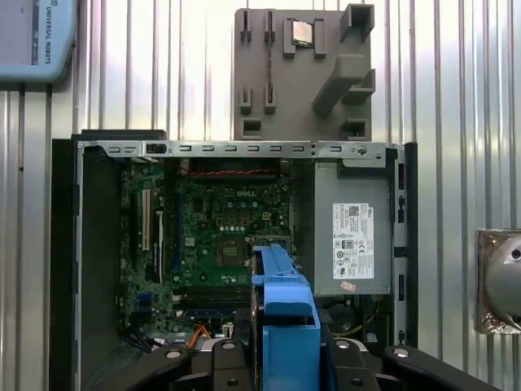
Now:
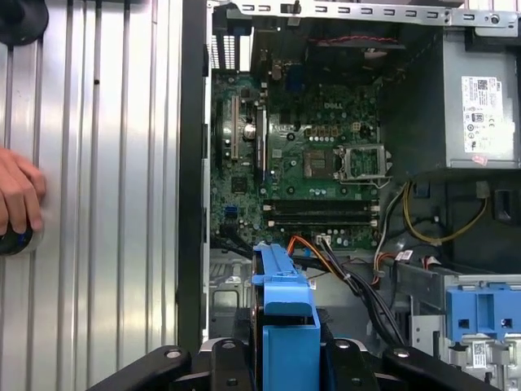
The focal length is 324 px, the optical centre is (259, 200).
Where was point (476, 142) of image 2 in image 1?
[345, 269]
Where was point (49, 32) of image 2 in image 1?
out of view
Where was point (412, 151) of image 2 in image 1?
[304, 256]
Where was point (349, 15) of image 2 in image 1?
[213, 153]
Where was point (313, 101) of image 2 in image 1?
[226, 189]
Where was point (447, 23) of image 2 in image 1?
[314, 155]
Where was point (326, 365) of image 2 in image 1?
on the gripper
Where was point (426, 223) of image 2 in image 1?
[340, 306]
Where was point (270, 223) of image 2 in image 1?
[178, 313]
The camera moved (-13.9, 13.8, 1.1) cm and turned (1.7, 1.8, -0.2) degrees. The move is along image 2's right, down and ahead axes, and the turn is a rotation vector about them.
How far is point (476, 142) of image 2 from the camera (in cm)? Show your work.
Same point in image 1: (345, 269)
Lens distortion: small
With the camera's turn undone = (345, 269) rotated by (-1.7, -1.8, 0.2) degrees = (334, 279)
Parallax in x = 334 − 476 = -142 px
Pixels from centre = 334 − 259 = 75 px
Depth = (focal length × move right − pixels from centre × move ahead) ÷ parallax = (324 × (-13.9) − 75 × 1.1) ÷ (-142) = (-4503.6 − 82.5) ÷ (-142) = -4586.1 ÷ (-142) = 32.3 cm
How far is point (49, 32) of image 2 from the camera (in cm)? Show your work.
Same point in image 1: out of view, so can't triangulate
Depth ≈ 45.9 cm
